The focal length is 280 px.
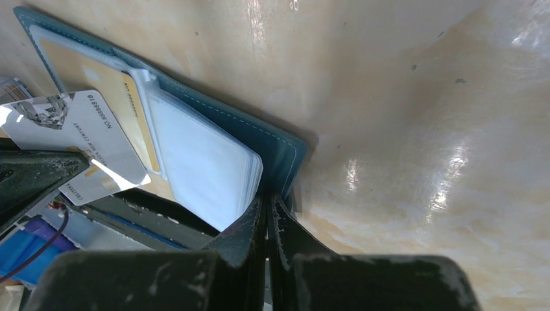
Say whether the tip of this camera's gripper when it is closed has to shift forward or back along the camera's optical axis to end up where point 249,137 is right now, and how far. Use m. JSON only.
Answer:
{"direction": "back", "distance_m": 0.021}

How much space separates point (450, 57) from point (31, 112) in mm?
193

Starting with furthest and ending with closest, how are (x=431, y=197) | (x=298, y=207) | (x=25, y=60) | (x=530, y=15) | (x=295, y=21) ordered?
(x=25, y=60) > (x=298, y=207) > (x=431, y=197) > (x=295, y=21) > (x=530, y=15)

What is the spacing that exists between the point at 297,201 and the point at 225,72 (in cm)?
7.9

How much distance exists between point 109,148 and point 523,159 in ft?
0.675

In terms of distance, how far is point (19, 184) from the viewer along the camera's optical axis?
0.161 metres

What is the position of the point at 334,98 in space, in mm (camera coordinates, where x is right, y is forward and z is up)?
(21, 99, 21)

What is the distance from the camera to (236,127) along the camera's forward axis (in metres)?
0.128

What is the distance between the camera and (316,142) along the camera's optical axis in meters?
0.117

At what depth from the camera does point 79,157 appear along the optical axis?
0.576 ft

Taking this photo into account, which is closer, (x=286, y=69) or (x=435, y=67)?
(x=435, y=67)

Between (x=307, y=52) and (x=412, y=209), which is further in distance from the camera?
(x=412, y=209)

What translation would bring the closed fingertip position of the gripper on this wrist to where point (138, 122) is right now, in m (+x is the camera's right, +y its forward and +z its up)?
(-0.073, 0.008, 0.040)

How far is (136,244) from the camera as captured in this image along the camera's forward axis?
1.352 feet

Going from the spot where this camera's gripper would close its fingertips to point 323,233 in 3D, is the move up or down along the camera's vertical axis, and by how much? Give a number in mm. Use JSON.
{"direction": "down", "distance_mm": 25}

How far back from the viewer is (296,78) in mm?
100

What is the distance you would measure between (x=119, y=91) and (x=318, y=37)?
10.8cm

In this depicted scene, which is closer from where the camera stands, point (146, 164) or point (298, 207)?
point (298, 207)

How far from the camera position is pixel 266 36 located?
0.093 m

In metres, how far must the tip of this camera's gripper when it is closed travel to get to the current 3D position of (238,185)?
0.019

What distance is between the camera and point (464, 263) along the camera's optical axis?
0.430 ft

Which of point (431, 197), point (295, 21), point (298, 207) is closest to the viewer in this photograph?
point (295, 21)

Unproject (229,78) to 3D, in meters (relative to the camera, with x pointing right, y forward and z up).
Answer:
(-0.018, 0.113, 0.032)

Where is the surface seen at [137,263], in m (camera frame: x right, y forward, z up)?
(-0.016, 0.032, -0.012)

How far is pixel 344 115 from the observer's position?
0.335 ft

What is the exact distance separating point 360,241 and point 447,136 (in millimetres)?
86

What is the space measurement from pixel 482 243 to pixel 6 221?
248mm
